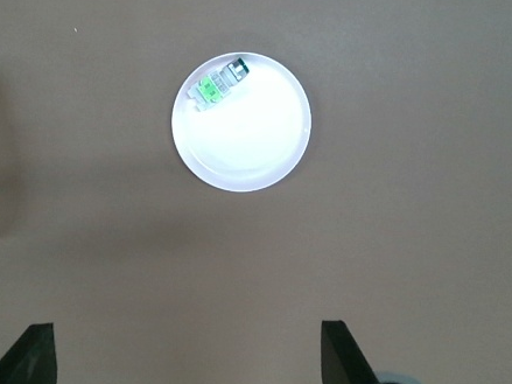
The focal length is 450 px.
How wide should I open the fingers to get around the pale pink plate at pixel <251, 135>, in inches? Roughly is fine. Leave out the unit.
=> 7
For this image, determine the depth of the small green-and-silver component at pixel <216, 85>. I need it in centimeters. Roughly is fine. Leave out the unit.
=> 58
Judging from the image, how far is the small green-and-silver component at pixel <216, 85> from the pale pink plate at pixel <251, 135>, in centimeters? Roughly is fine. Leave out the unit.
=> 9
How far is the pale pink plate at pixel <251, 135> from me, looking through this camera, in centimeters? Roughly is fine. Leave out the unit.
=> 62
